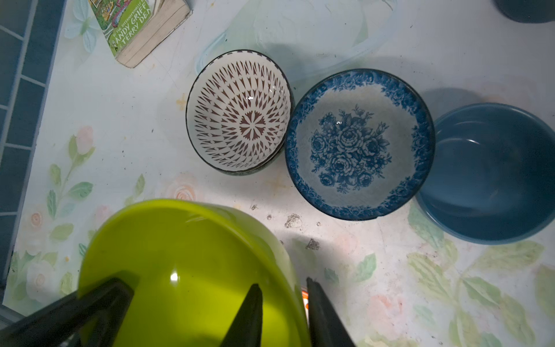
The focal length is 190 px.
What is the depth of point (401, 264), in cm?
21.9
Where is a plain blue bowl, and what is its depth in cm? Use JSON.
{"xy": [486, 194], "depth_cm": 19.8}
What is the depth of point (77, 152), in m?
0.34
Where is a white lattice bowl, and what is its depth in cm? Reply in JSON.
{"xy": [240, 101], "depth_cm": 23.7}
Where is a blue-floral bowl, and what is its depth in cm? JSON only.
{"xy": [361, 138], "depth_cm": 19.9}
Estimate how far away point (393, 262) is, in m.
0.22
